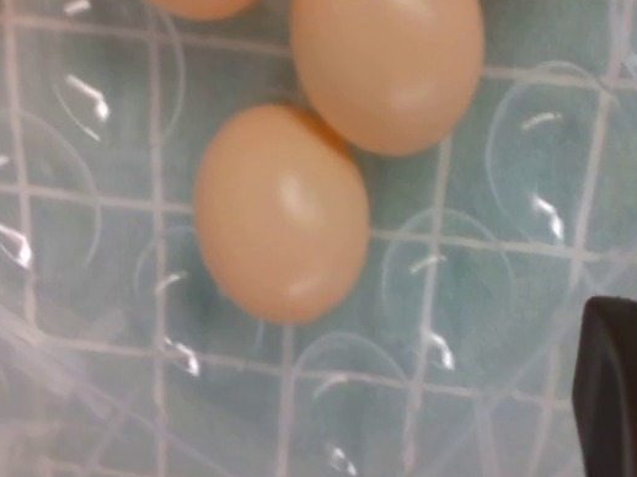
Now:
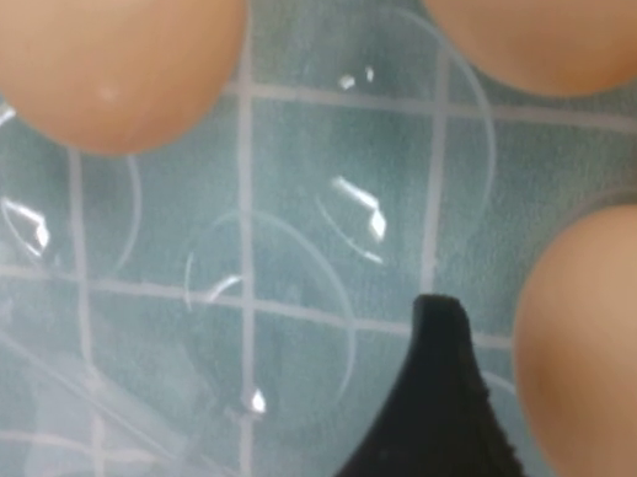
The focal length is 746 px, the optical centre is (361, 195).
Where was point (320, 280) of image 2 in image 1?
[74, 168]
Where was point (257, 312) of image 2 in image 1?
[31, 197]
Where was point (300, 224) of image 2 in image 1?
[57, 124]
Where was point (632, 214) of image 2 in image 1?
[260, 103]
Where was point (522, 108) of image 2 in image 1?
[206, 37]
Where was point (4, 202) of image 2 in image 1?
out of view
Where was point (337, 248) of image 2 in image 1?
[86, 143]
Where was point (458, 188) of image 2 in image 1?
[168, 95]
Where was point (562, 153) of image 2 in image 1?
[236, 69]
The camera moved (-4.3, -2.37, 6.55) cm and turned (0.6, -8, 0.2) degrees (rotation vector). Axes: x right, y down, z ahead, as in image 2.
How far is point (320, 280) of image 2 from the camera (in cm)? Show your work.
Match in image 1: (74, 168)
Lens distortion: small
Without the rotation = (74, 168) rotated by (-0.6, 8, -0.2) degrees = (188, 178)
Shift in x = 188 - 320 = -132 px
Pixels from centre = 188 - 361 = -173 px
Depth = (focal length * move right - pixels from centre * move ahead) / shift = (746 * (-4.3) - (-173) * 6.55) / (-132) = (-3207.8 - (-1133.15)) / (-132) = -2074.65 / (-132) = 15.7 cm
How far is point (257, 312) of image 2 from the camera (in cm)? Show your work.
Match in image 1: (31, 197)
Lens distortion: small
Without the rotation = (31, 197) rotated by (-0.6, 8, -0.2) degrees = (149, 205)
Shift in x = 149 - 257 = -108 px
Pixels from centre = 149 - 361 = -212 px
Depth = (focal length * move right - pixels from centre * move ahead) / shift = (746 * (-4.3) - (-212) * 6.55) / (-108) = (-3207.8 - (-1388.6)) / (-108) = -1819.2 / (-108) = 16.8 cm
